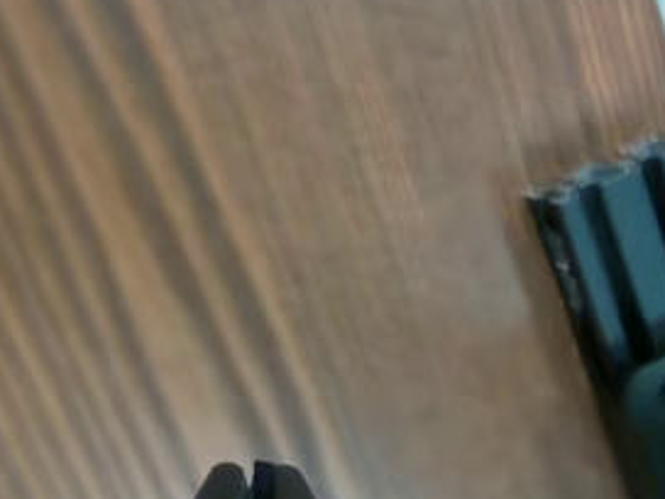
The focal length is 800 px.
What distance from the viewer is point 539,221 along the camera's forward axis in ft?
0.795

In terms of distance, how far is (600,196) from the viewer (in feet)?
0.759

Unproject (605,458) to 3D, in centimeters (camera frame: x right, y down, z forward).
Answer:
(8.5, 6.6, 26.4)

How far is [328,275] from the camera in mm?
233

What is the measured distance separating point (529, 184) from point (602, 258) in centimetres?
2.9

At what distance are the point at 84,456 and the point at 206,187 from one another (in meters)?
0.085

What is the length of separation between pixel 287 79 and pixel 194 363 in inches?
3.35

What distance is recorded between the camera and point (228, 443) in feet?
0.770

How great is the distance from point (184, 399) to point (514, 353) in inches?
3.97

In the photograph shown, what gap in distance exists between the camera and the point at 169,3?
0.210 meters

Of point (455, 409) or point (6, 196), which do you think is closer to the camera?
point (6, 196)

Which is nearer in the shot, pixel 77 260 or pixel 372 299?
pixel 77 260

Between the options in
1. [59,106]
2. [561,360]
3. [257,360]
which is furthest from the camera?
[561,360]

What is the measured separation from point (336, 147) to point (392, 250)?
35 mm

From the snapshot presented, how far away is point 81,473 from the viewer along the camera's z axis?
0.742 ft

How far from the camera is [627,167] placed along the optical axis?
0.233 m

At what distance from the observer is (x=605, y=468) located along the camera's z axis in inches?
10.40

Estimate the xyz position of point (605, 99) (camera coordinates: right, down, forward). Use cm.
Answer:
(8.1, -4.5, 24.3)

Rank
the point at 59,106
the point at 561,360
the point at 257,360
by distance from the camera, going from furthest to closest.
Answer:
the point at 561,360 > the point at 257,360 > the point at 59,106

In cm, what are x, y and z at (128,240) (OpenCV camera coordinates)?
(-5.7, -0.3, 21.8)

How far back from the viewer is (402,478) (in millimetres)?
249

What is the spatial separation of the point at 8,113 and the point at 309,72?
8.3cm
